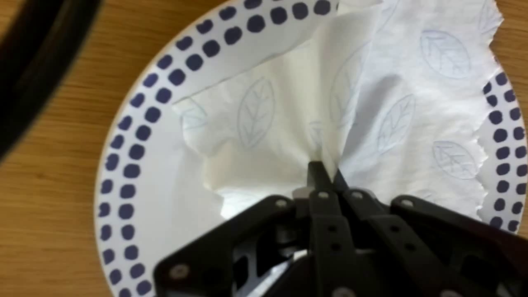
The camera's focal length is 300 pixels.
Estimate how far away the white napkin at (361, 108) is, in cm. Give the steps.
Actual size ~ 18.6 cm
Opposite edges: (175, 109), (490, 108)
Size in pixels = sqrt((490 - 175)**2 + (109 - 108)**2) = 315 px
Distance from the camera = focal length * actual size / size in pixels = 300 * 18.6 / 315 = 17.7 cm
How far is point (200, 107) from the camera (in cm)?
16.1
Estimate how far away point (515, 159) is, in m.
0.197
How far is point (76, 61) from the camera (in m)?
0.150
